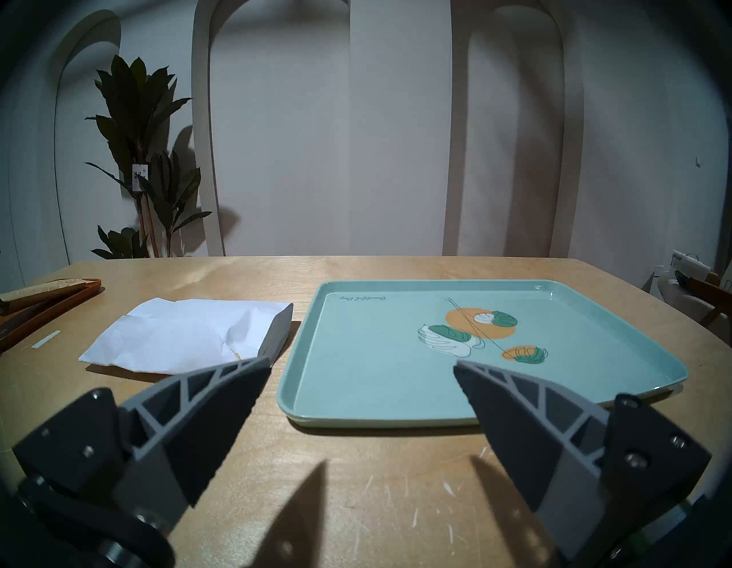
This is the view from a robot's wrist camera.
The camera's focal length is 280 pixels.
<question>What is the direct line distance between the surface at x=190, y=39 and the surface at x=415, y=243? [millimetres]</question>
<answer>1581 mm</answer>
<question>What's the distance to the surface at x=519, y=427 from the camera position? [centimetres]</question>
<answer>7.0 cm</answer>
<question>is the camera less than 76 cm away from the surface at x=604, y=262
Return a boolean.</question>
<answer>False</answer>
